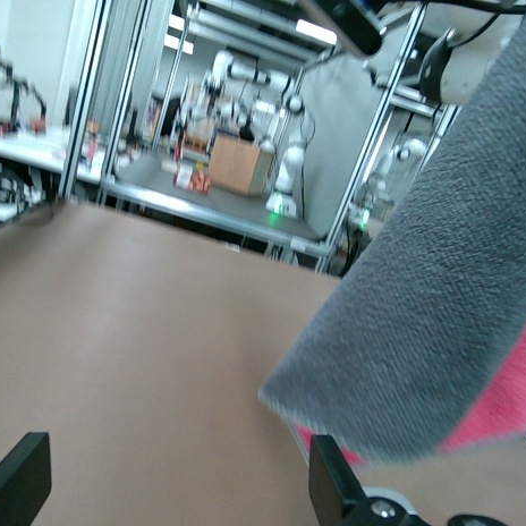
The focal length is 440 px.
Input: Would tapping the towel at (426,340) from the right move it closer to the middle of the image?
Output: yes
Input: Is the towel at (426,340) neither right of the centre nor in the exact middle of the photo?
Output: no
